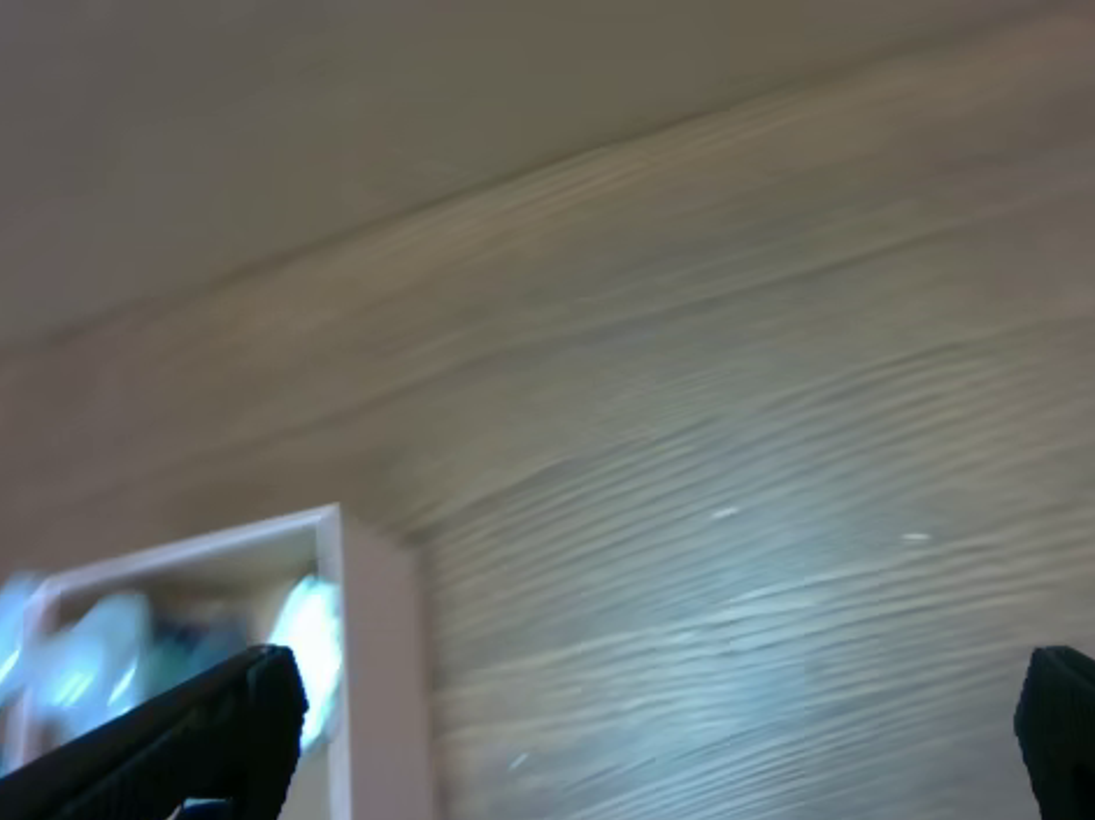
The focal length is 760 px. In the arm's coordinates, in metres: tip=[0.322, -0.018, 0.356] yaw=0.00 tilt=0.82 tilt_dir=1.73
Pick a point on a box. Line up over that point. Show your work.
Box: at (363, 793)
Going straight down, the gripper lands at: (755, 712)
Error right in the image ~ -0.190 m
Error up in the image ~ -0.040 m
Image right, in the arm's axes = (cos(yaw), sin(yaw)) = (cos(0.00), sin(0.00)) = (1.000, 0.000)
Image up, in the arm's axes = (-sin(yaw), cos(yaw)) = (0.000, 1.000)
Move = error right * image right + error up * image up = -0.190 * (1.000, 0.000) + (-0.040) * (0.000, 1.000) = (-0.190, -0.040) m
Goal = tip + move = (0.322, -0.018) + (-0.190, -0.040) = (0.132, -0.058) m
Length of the move = sqrt((-0.190)**2 + (-0.040)**2) = 0.194 m
Lined up already (within 0.02 m)? 0.194 >= 0.02, so no
